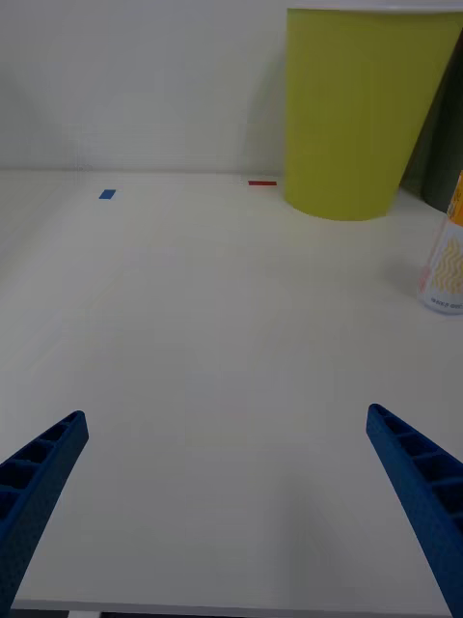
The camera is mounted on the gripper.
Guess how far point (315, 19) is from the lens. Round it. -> 38 centimetres
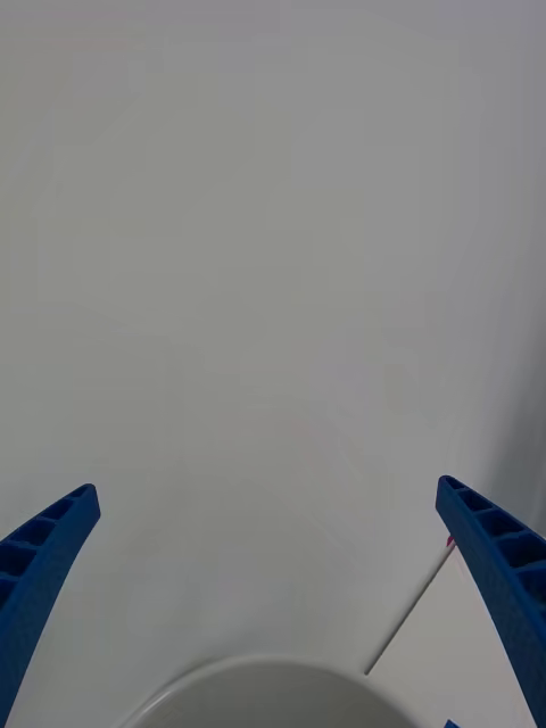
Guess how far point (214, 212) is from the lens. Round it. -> 21 centimetres
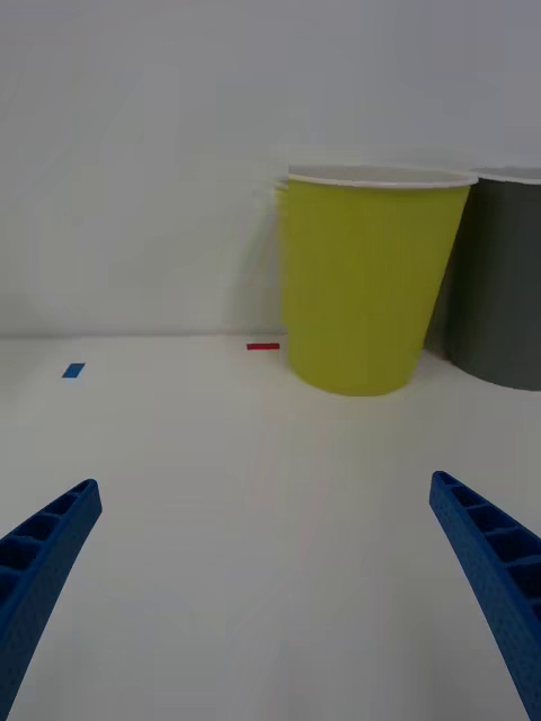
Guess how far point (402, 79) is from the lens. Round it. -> 51 centimetres
